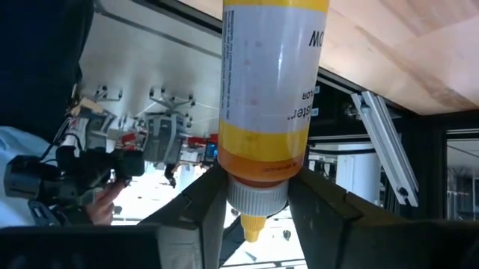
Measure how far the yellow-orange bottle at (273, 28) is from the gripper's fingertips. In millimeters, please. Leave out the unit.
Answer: 63
